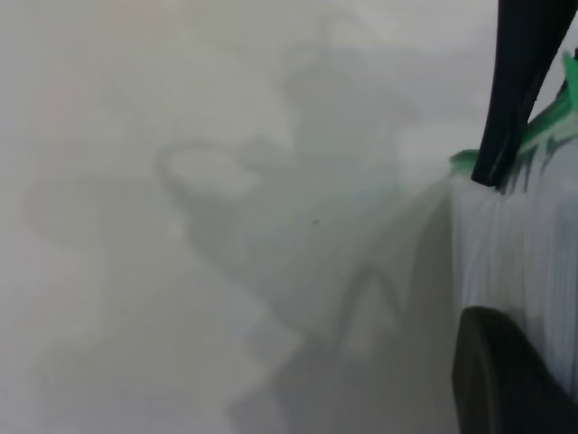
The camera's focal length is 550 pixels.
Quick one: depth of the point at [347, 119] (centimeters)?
33.9 centimeters
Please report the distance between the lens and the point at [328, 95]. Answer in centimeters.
34.6 centimeters
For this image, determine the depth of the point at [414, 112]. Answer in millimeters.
350 millimeters
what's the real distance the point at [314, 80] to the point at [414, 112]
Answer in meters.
0.066 meters
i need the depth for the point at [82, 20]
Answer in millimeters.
339 millimeters
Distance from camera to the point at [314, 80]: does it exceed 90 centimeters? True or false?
False
